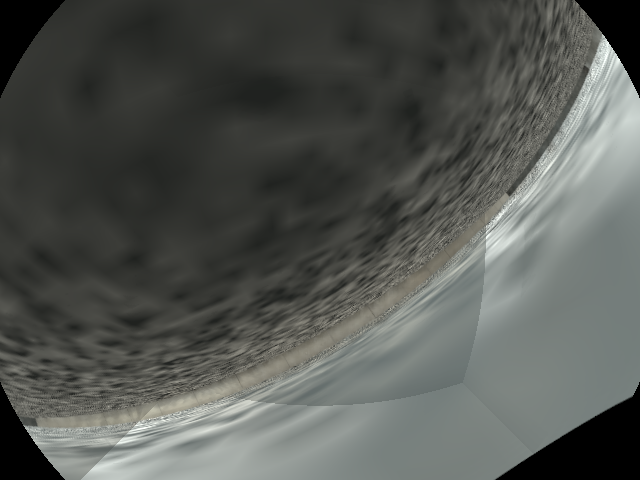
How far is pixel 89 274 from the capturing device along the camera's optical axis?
69 mm

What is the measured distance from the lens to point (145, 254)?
92mm

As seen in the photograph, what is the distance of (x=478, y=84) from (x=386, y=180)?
0.140 metres

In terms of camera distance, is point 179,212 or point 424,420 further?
point 179,212

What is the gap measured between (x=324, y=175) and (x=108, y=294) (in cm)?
17.2

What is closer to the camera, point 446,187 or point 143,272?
point 143,272

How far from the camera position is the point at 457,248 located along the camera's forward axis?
1.697m

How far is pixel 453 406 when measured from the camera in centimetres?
1.6

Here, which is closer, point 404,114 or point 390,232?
point 404,114

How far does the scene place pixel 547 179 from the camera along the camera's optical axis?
0.090m

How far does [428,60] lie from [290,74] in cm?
9.0

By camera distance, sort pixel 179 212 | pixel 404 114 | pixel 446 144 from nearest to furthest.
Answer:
1. pixel 179 212
2. pixel 404 114
3. pixel 446 144

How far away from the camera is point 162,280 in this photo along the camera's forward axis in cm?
11.6

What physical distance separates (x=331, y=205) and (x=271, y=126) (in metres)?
0.087

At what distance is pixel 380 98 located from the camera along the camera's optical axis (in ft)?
0.317

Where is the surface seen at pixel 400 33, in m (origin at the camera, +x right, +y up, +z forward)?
(0.040, 0.103, 0.063)

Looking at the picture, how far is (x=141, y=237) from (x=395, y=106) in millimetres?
164

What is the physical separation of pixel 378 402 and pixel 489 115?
1.033 ft

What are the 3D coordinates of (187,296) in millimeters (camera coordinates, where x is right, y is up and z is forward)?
(-110, -47, 147)

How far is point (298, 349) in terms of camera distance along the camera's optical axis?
1121 mm

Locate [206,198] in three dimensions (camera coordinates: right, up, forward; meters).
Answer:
(-0.056, 0.021, 0.093)

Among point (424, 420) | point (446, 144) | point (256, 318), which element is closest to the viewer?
point (424, 420)

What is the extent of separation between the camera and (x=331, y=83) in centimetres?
7.7
